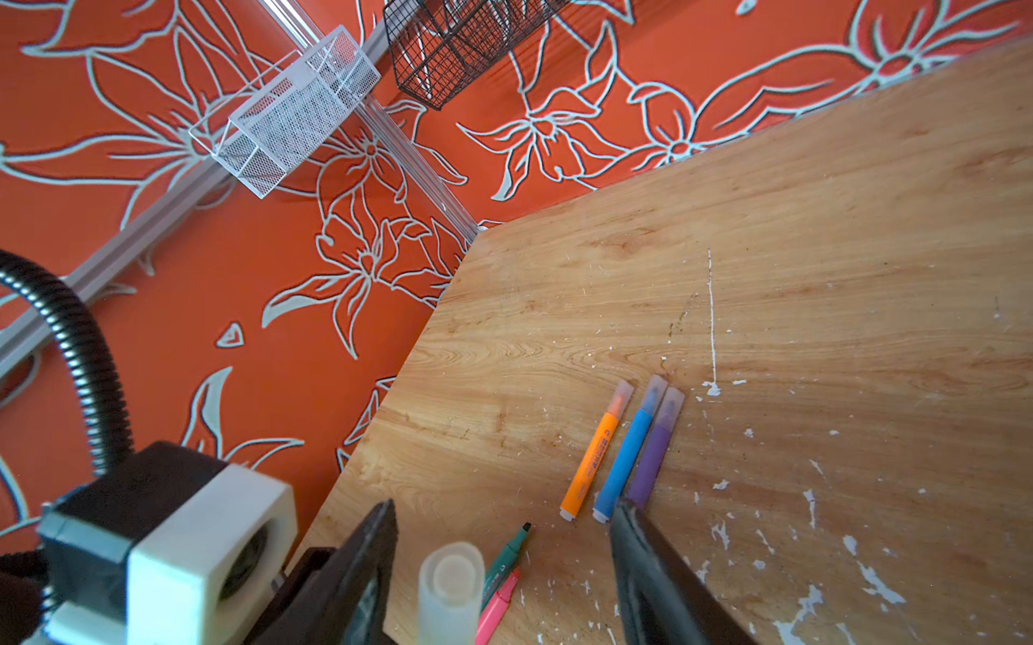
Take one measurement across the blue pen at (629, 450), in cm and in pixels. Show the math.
True size: about 13.4 cm
Edges: (598, 520), (662, 377)
Size in pixels = sqrt((662 - 598)^2 + (520 - 377)^2) = 157 px
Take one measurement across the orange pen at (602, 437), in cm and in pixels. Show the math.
True size: about 13.4 cm
Edges: (564, 518), (628, 383)
Size in pixels = sqrt((628 - 564)^2 + (518 - 383)^2) = 149 px
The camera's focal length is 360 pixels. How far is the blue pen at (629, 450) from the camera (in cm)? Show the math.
Distance from the camera = focal length * true size / size in pixels = 360 * 13.4 / 157 = 30.7 cm
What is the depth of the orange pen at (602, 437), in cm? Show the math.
Distance from the camera = focal length * true size / size in pixels = 360 * 13.4 / 149 = 32.4 cm
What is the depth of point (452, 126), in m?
0.722
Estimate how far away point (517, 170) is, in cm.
73.4
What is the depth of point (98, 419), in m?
0.115
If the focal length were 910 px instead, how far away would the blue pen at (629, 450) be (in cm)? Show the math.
Distance from the camera = focal length * true size / size in pixels = 910 * 13.4 / 157 = 77.7 cm
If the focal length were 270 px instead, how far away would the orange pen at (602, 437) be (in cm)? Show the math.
Distance from the camera = focal length * true size / size in pixels = 270 * 13.4 / 149 = 24.3 cm
